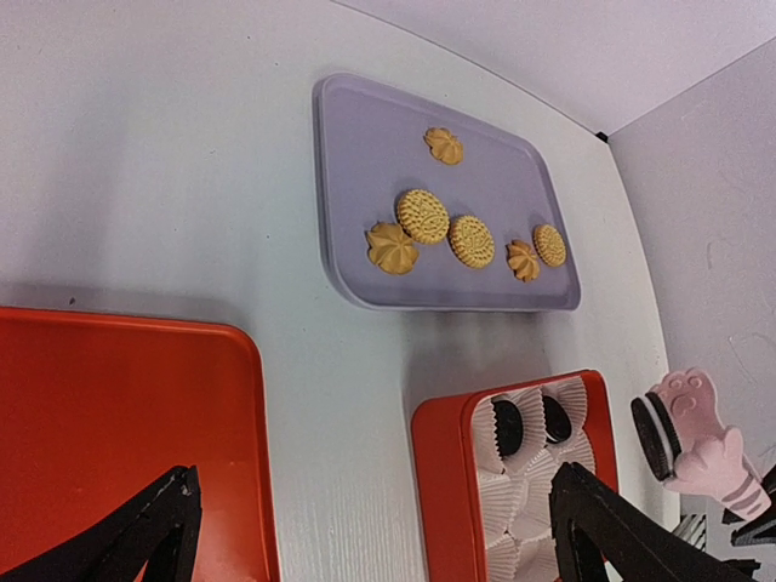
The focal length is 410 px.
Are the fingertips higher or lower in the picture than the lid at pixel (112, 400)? lower
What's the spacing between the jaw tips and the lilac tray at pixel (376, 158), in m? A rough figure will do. 0.30 m
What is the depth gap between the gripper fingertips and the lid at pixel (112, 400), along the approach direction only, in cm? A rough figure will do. 8 cm
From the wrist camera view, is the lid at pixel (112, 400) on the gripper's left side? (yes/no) yes
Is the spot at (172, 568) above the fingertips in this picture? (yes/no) no
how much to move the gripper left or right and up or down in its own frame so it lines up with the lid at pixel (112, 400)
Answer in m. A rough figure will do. left 0.14 m, down 0.05 m
